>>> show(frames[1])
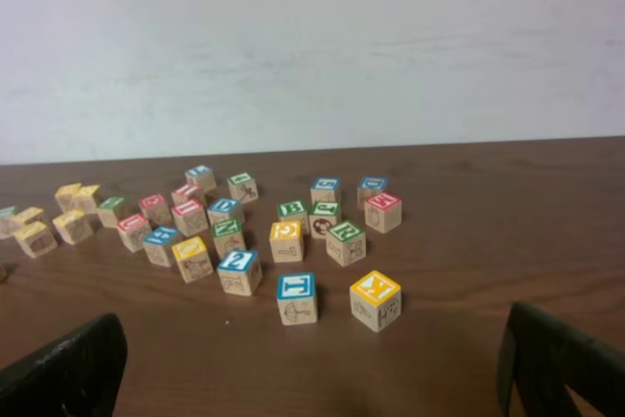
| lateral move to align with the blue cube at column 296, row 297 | Left 0.9 centimeters |
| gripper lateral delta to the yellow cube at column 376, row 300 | Right 5.2 centimeters |
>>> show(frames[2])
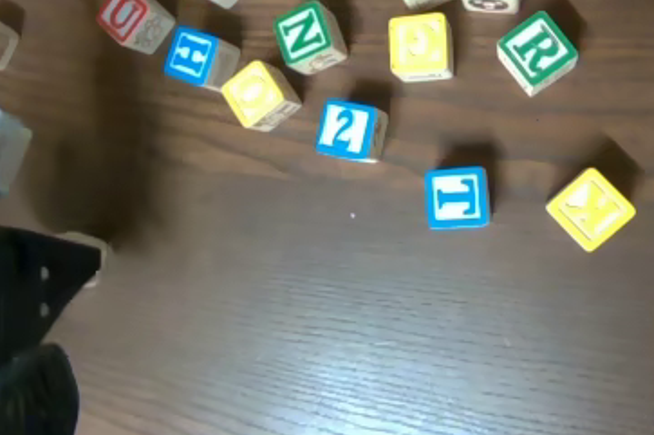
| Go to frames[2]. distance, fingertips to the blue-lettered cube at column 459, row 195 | 21.3 centimeters |
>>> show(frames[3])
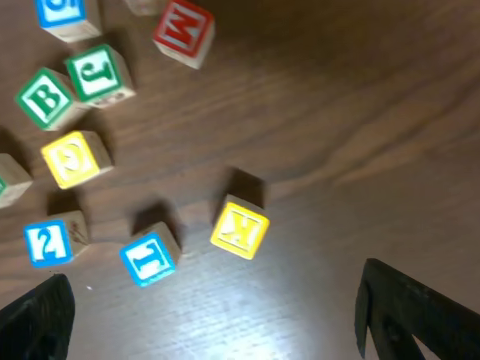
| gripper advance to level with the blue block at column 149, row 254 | 10.4 centimeters |
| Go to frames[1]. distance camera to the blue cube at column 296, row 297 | 29.8 centimeters |
